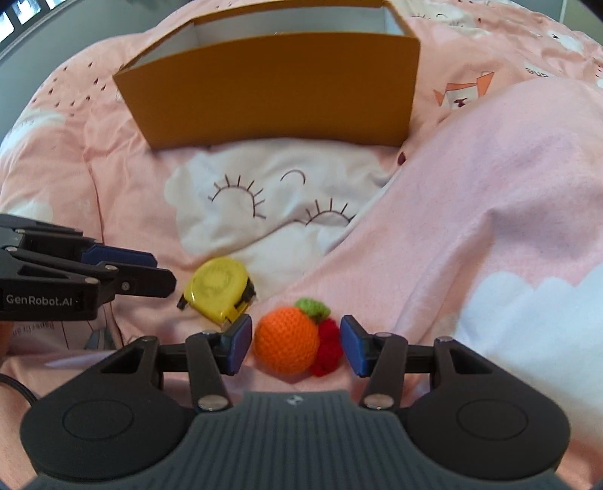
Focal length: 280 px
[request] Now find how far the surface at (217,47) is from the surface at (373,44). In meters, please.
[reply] 0.127 meters.
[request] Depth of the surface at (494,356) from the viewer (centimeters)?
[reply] 10.2 centimeters.
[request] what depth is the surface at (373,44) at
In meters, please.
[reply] 0.167 meters.
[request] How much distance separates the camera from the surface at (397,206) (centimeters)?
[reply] 20.0 centimeters.
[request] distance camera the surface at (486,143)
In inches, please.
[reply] 5.6 inches.
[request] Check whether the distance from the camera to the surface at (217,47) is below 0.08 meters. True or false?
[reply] False.
